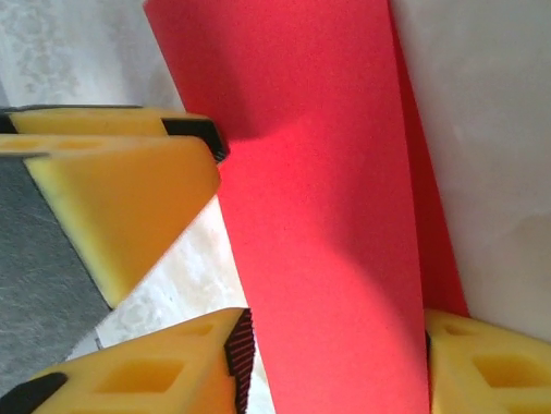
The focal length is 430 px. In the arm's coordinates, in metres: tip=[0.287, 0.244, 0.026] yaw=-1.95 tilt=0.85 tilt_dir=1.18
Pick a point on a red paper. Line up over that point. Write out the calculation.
Red paper: at (272, 25)
Spot straight below the gripper: (373, 298)
Error right in the image ≈ -0.035 m
Error up in the image ≈ 0.059 m
Image right, in the arm's axes = (cos(yaw), sin(yaw)) = (cos(-1.95), sin(-1.95)) = (-0.370, -0.929)
Image up, in the arm's axes = (-sin(yaw), cos(yaw)) = (0.929, -0.370)
Move = error right × image right + error up × image up = -0.035 × (-0.370, -0.929) + 0.059 × (0.929, -0.370) = (0.068, 0.011) m
Goal = tip + move = (0.287, 0.244) + (0.068, 0.011) = (0.355, 0.255) m
Length of the move = √(0.068² + 0.011²) = 0.069 m
Lined up to begin with (within 0.02 m)? 0.069 ≥ 0.02, so no
